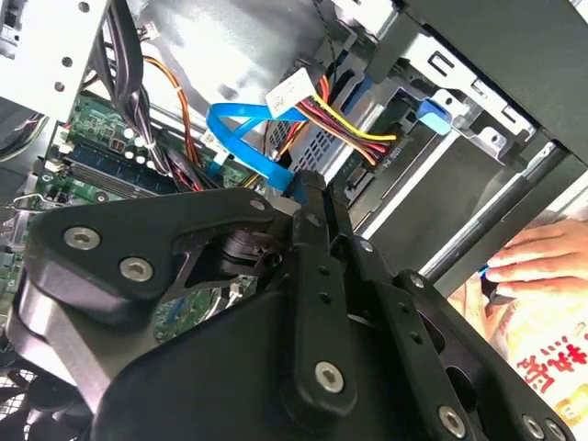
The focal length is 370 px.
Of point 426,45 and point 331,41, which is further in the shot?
point 331,41

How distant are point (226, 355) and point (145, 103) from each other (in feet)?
0.632

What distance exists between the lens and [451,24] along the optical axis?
0.132m

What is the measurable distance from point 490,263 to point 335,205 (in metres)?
0.364

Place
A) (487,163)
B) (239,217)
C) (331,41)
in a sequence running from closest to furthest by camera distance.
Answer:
(239,217), (487,163), (331,41)

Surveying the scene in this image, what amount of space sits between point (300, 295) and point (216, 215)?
3.4cm

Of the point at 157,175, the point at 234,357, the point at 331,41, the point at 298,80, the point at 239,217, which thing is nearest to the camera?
the point at 234,357

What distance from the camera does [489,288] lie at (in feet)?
1.440

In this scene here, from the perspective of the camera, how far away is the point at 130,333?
69 millimetres

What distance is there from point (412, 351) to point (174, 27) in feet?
0.909

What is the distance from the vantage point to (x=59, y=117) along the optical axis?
0.139m

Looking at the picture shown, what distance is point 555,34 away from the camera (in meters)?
0.140

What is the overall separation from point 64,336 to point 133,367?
0.018 metres

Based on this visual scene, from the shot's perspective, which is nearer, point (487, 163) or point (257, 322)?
point (257, 322)

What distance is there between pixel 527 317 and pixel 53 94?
28.39 inches

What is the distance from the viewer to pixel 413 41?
13.7cm

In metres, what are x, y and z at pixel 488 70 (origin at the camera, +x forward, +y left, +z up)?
(0.144, -0.078, 0.059)

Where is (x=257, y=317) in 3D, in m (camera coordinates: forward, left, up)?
(0.077, 0.007, -0.021)

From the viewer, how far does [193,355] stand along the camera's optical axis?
6.3 cm

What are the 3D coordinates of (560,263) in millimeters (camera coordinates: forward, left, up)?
(394, -294, -49)

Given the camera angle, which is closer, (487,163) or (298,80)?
(298,80)

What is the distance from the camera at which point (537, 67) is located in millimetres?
146

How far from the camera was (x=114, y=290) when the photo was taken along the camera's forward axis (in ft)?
0.209
